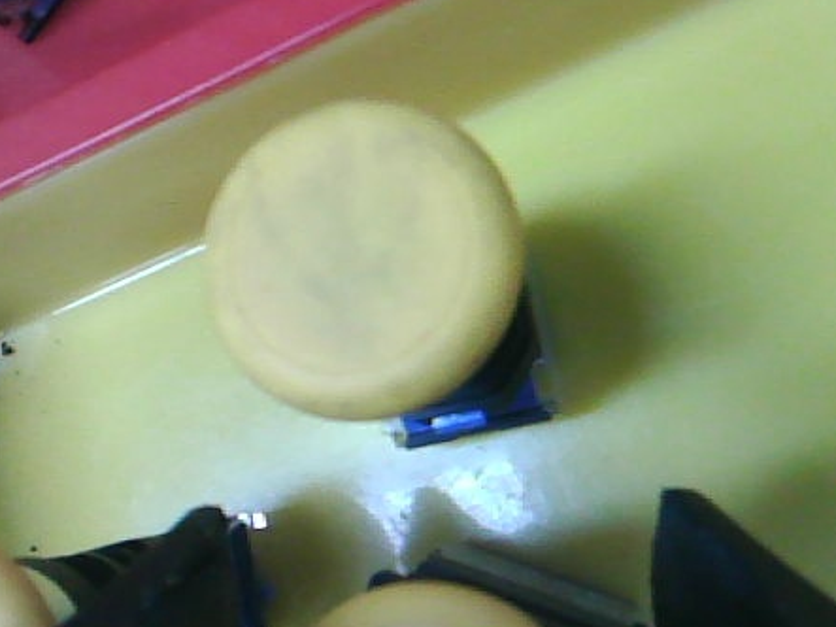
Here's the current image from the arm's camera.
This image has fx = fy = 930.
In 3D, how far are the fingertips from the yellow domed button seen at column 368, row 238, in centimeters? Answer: 4.4 centimeters
